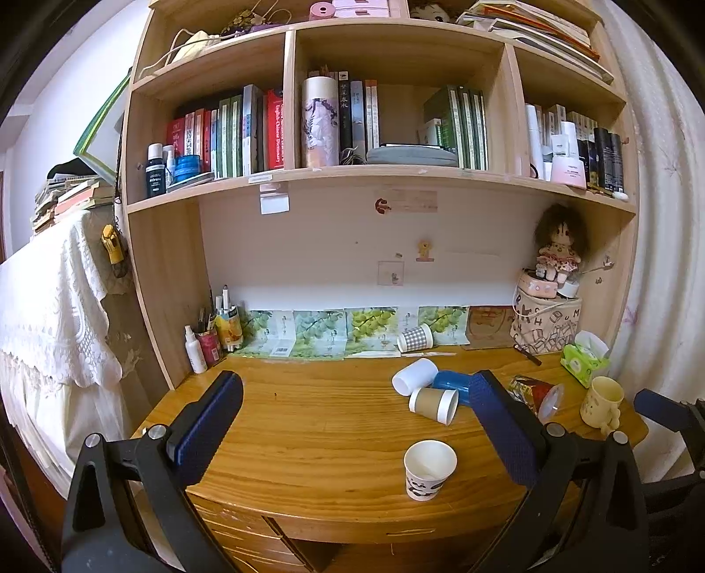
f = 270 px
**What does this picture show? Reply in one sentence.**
Two dark robot grippers reach over a wooden desk with several cups on it, below shelves filled with books and other items.

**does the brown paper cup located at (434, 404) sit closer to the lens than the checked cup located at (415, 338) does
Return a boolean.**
True

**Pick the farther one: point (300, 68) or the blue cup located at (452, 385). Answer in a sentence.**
The more distant is the blue cup located at (452, 385).

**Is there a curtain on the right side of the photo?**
Yes, a pale curtain hangs on the right side.

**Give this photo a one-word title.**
Workspace

